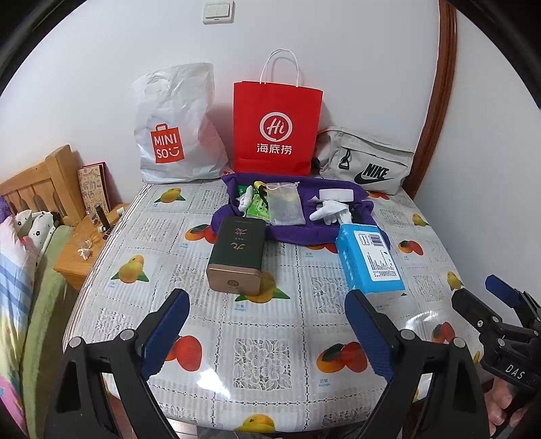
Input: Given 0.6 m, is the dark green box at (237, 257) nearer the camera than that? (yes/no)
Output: Yes
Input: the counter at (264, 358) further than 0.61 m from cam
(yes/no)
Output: No
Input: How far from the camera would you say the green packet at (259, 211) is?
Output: 0.427 m, roughly.
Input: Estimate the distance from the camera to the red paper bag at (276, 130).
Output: I'd estimate 0.503 m.
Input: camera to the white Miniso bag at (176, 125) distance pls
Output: About 0.402 m.
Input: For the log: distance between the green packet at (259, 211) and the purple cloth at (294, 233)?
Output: They're about 0.090 m apart.
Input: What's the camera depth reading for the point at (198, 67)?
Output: The depth is 0.333 m.
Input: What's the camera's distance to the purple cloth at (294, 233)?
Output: The purple cloth at (294, 233) sits about 0.391 m away.
